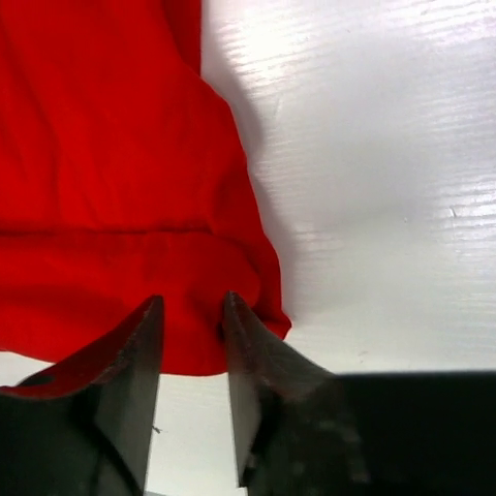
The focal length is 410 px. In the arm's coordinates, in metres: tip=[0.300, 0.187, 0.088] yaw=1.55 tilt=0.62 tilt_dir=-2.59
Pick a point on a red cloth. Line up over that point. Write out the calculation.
Red cloth: pixel (62, 154)
Where the gripper would land: (229, 262)
Error right in the image ~ -0.095 m
Error up in the image ~ 0.043 m
Image right, in the arm's axes = (cos(yaw), sin(yaw)) = (cos(1.55), sin(1.55)) = (0.021, 1.000)
Image up, in the arm's axes = (-sin(yaw), cos(yaw)) = (-1.000, 0.021)
Move = error right * image right + error up * image up = -0.095 * (0.021, 1.000) + 0.043 * (-1.000, 0.021) = (-0.045, -0.094) m
Target = tip + move = (0.300, 0.187) + (-0.045, -0.094) = (0.255, 0.093) m
Distance to move = sqrt((-0.045)**2 + (-0.094)**2) = 0.104 m
Lined up before the move (within 0.02 m)? 0.104 >= 0.02, so no
